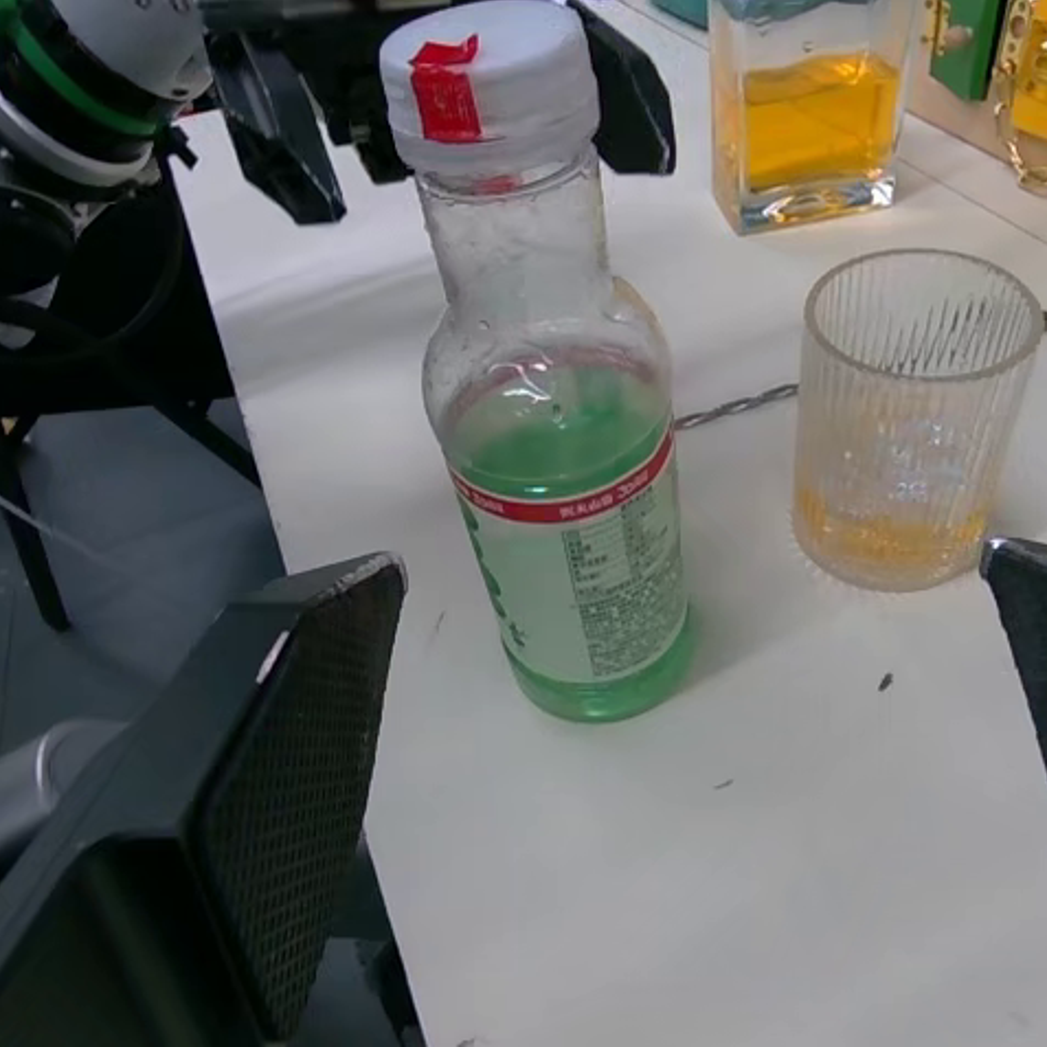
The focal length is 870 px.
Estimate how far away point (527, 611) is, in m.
0.233
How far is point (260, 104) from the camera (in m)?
0.181
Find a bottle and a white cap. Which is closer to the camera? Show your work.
Bottle: pixel (565, 411), depth: about 19.2 cm
White cap: pixel (488, 71), depth: about 14.3 cm
Compare the depths: 14.3 < 19.2
Answer: white cap
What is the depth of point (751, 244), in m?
0.455
